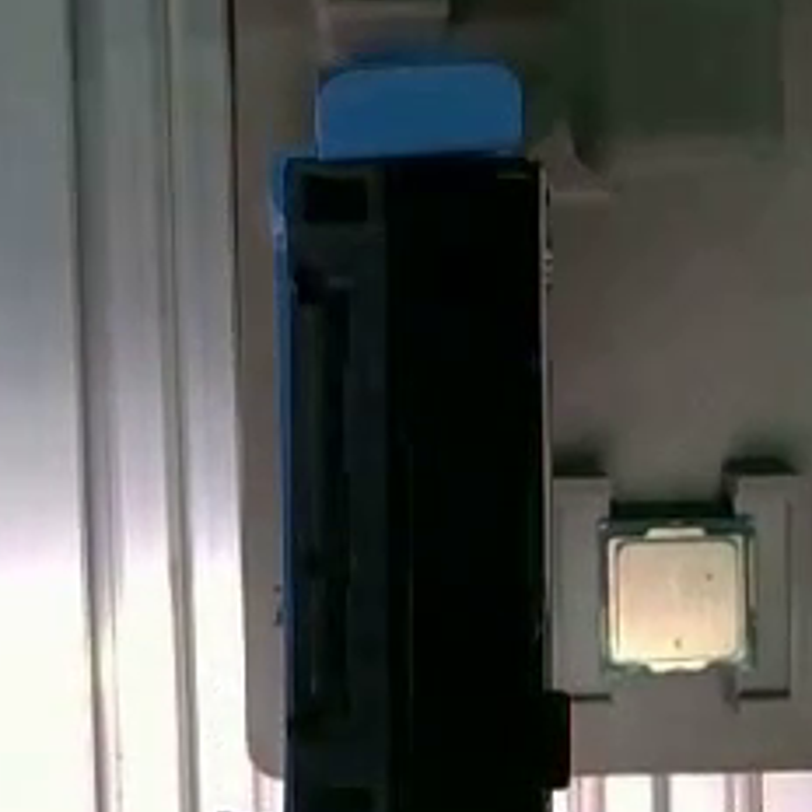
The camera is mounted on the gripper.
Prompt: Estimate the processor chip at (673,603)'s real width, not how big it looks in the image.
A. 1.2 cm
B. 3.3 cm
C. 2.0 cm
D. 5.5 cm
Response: B

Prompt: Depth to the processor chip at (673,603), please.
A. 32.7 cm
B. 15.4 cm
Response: A

